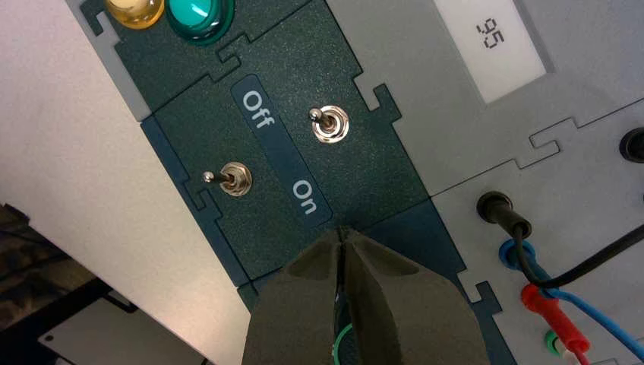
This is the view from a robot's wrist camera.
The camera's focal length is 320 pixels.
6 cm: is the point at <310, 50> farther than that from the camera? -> yes
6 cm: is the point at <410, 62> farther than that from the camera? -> yes
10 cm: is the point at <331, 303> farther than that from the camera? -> no
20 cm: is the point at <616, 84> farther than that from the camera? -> no
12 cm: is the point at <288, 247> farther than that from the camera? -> yes
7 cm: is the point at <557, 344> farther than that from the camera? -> yes
